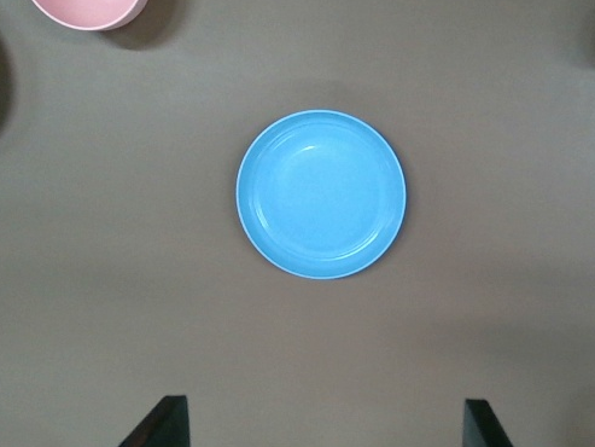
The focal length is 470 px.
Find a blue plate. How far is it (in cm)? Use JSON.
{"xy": [322, 192], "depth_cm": 56.2}
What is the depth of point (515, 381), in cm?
61.3
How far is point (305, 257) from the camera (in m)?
0.574
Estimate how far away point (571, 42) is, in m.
0.528
